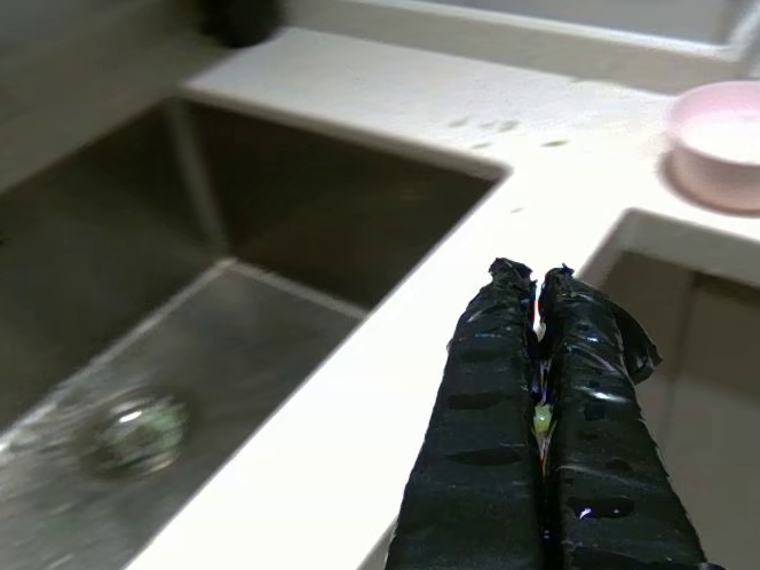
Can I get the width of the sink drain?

94 millimeters.

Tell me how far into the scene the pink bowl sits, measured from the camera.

581 millimeters.

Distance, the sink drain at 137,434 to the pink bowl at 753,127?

604 millimeters.

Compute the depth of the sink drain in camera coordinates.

709 millimeters.

